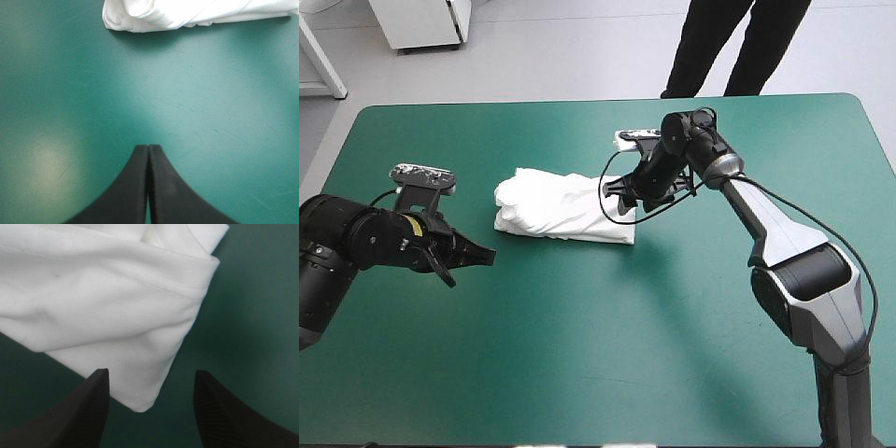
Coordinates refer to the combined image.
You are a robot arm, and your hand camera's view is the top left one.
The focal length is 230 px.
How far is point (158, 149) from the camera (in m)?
0.110
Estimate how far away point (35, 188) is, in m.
0.311
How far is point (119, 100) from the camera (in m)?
0.323
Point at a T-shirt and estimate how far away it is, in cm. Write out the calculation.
Pixel: (187, 14)
Endpoints: (102, 16), (286, 16)
Apparent size = 286 − 102 = 184 px
Real size ≈ 26.4 cm
Depth = focal length × real size ÷ apparent size = 230 × 26.4 ÷ 184 = 33.0 cm
